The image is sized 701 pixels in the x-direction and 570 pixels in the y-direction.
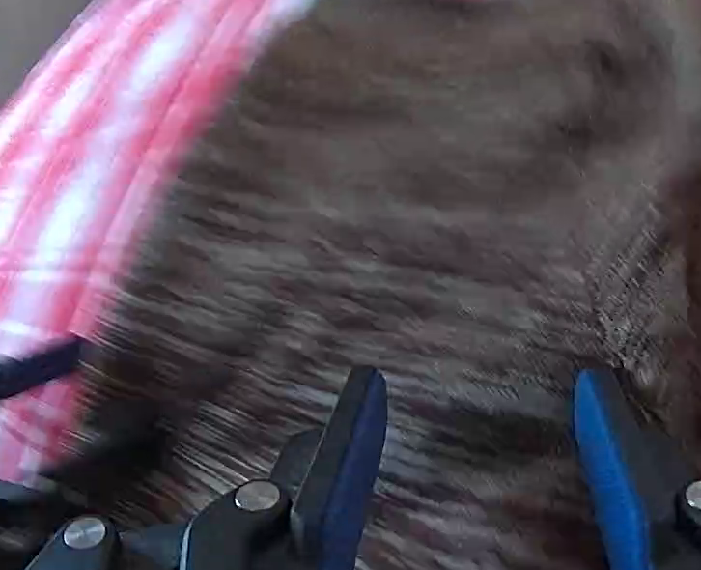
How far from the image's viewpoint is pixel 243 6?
1.358ft

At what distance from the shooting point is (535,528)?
0.11 metres

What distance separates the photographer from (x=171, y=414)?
18.4cm

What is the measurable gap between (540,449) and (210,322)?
0.359ft

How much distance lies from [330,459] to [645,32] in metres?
0.16

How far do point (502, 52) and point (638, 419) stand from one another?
0.476ft

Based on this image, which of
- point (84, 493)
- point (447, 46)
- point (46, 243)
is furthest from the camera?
point (46, 243)

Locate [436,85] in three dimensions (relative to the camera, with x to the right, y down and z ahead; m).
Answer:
(0.029, -0.069, 0.196)

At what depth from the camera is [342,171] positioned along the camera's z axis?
0.628ft

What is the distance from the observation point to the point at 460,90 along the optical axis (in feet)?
0.62

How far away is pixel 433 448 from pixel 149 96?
368 mm

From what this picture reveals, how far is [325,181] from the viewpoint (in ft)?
0.63

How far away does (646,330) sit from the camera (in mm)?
114

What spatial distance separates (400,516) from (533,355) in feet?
0.16

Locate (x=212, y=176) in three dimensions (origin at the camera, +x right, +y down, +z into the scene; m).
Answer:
(-0.052, -0.039, 0.213)

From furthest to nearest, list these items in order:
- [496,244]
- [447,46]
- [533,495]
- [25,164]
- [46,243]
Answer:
[25,164], [46,243], [447,46], [496,244], [533,495]

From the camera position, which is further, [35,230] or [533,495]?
[35,230]

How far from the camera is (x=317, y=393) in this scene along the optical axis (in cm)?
15.5

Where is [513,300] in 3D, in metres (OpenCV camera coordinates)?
(0.038, 0.004, 0.137)

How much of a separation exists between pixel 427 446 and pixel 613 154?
0.299ft

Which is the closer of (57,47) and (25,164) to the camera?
(25,164)

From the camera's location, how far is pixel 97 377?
0.20 meters

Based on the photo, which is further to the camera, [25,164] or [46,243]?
[25,164]
